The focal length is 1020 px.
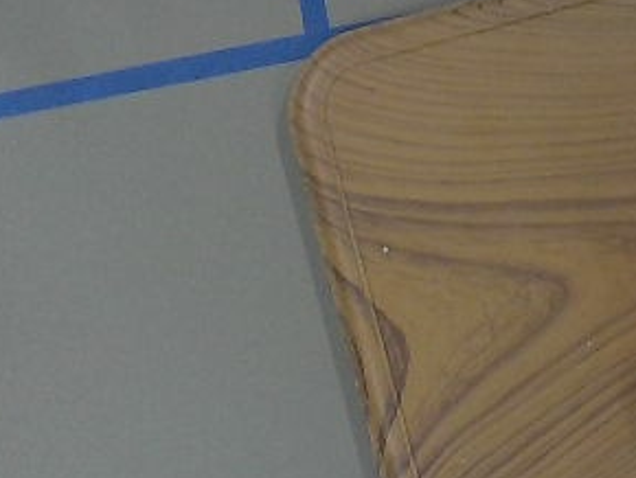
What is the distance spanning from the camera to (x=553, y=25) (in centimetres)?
38.1

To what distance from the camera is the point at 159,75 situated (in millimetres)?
405

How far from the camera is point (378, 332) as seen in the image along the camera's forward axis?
387 millimetres

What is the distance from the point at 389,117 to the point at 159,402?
143 mm

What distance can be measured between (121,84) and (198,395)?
126mm

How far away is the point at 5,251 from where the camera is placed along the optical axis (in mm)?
410

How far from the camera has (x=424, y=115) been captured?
38.5 cm

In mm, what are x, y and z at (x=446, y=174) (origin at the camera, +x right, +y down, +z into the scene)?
(49, -25, 385)

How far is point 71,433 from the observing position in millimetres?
408

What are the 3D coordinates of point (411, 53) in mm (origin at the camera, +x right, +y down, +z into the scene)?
(36, -71, 385)

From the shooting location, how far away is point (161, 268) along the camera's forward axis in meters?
0.405

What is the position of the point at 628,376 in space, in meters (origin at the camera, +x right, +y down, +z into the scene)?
(0.117, 0.051, 0.381)

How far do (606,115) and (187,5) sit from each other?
0.555 feet

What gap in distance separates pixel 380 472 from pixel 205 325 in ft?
0.288

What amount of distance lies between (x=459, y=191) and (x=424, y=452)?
99mm

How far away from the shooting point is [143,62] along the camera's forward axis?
405mm

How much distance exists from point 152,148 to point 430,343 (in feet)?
0.436

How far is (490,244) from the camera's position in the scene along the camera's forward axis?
0.384 meters

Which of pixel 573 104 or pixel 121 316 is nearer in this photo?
pixel 573 104

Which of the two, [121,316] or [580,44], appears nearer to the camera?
[580,44]
